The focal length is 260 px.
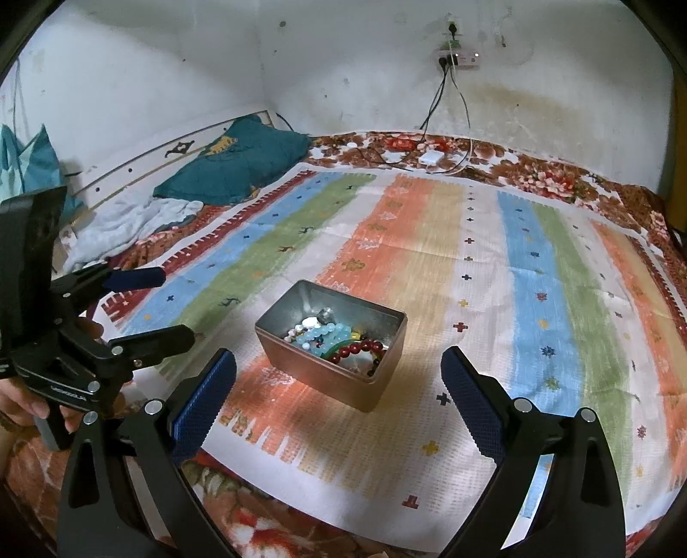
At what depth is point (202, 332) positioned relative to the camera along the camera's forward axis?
34.3cm

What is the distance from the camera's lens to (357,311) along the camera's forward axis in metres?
0.31

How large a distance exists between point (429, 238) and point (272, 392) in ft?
1.31

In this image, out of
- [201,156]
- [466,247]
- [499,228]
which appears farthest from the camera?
[201,156]

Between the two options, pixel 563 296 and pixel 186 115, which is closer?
pixel 563 296

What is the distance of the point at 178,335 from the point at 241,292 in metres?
0.30

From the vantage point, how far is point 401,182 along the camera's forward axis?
2.425 feet

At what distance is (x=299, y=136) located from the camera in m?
1.04

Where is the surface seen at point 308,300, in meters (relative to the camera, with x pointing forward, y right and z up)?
(0.347, -0.044, -0.026)

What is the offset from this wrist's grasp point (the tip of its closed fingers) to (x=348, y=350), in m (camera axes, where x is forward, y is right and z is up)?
(0.168, 0.005, -0.043)

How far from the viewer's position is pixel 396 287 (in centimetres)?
40.4

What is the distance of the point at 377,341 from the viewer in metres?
0.32

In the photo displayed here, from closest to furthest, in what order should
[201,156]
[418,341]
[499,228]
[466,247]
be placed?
[418,341], [466,247], [499,228], [201,156]

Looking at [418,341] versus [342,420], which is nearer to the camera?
[342,420]

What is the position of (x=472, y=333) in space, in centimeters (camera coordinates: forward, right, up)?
(31.1, 17.1, -6.9)

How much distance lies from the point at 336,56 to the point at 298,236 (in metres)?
1.01

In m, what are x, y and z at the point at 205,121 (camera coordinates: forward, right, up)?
(0.894, -0.602, 0.706)

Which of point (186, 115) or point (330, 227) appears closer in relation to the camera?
point (330, 227)

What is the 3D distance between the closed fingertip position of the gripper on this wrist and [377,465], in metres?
0.15

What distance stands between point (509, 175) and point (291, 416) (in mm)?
964

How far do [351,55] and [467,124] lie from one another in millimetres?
604

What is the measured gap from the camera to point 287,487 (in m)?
0.19

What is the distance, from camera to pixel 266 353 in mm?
293

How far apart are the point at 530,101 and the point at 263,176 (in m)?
1.09

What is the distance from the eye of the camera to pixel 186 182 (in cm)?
76.0

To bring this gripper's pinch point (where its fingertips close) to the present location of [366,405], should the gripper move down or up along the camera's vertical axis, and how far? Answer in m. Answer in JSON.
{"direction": "down", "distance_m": 0.088}

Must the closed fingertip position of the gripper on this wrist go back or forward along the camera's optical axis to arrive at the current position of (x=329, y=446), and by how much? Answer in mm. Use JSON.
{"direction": "forward", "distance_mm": 90}
